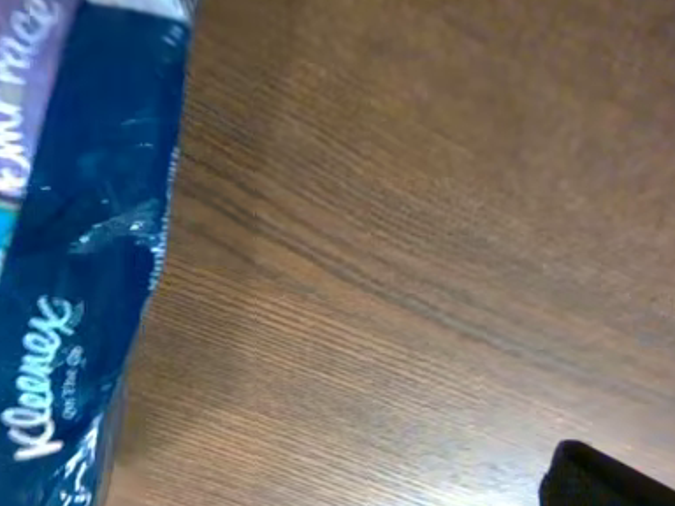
the spot at pixel 81,341 depth from viewpoint:
14.1 centimeters
which nearer the Kleenex tissue pack at 29,259 or the spot at pixel 570,401:
the Kleenex tissue pack at 29,259
further back: the spot at pixel 201,336 or the spot at pixel 87,69:
the spot at pixel 201,336
the spot at pixel 595,364 or the spot at pixel 278,180 farther away:
the spot at pixel 595,364
distance from camera to the spot at pixel 306,324:
20.6 centimeters
